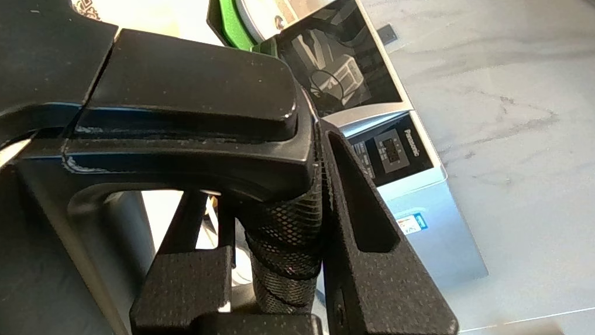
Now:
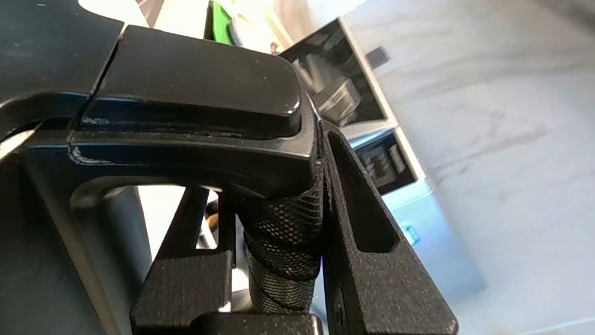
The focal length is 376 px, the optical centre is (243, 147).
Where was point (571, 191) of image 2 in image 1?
[578, 180]
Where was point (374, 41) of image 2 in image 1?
[382, 18]
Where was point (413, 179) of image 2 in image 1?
[428, 165]
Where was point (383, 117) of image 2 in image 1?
[399, 100]
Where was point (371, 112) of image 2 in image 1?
[387, 95]
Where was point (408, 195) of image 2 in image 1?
[422, 180]
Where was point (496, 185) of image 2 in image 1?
[501, 171]
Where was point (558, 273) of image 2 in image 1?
[560, 262]
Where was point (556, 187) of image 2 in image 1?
[563, 175]
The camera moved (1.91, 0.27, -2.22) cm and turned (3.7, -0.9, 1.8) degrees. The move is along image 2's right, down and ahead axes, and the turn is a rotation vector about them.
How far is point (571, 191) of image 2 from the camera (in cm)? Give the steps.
Match in image 1: (578, 180)
Lens distortion: too large to triangulate
Estimated depth ≈ 68.7 cm
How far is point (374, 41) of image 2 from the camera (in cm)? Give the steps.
Match in image 1: (382, 18)
Lens distortion: small
Corrected for the turn = (382, 18) rotated by (-3.7, 0.9, -1.8) degrees = (382, 40)
Parallax in x = 382 - 374 = 8 px, too small to triangulate
Estimated depth ≈ 132.0 cm
